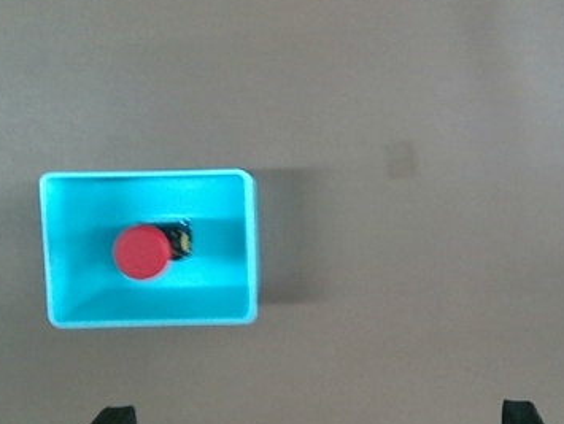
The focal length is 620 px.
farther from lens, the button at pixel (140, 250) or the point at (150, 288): the point at (150, 288)
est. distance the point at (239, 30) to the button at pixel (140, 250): 19 centimeters
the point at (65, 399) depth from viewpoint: 54 centimeters
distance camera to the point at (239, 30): 49 centimeters
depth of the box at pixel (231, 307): 47 centimeters
